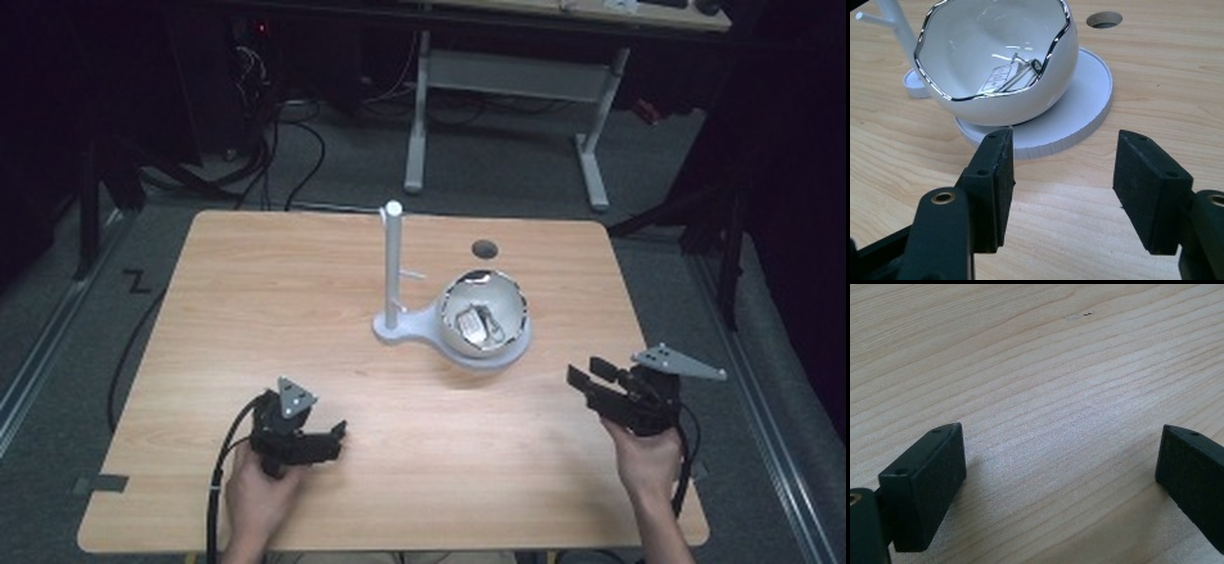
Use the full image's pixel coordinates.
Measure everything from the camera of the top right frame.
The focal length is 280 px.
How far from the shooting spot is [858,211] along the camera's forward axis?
24.6cm

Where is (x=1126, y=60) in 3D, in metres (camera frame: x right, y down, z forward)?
(0.103, -0.090, 0.317)

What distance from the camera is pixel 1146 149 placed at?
0.087 meters

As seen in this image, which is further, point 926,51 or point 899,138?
point 899,138

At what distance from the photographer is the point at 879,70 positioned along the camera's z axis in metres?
0.408

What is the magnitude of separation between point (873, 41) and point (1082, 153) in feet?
1.419

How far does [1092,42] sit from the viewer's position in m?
0.354

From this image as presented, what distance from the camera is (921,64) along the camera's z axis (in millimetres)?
221

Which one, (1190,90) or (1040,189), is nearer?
(1040,189)

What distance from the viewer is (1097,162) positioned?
0.233 metres

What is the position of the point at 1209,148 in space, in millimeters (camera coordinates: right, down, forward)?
(140, 7, 223)

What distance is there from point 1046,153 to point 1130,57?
16.6cm

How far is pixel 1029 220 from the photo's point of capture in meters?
0.211

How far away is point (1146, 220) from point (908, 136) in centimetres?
27.7

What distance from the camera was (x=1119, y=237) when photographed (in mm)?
190

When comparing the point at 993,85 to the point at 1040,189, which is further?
the point at 993,85

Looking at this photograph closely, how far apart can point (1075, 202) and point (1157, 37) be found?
242 mm

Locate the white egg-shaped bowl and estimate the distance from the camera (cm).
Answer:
(995, 66), 28.7 cm
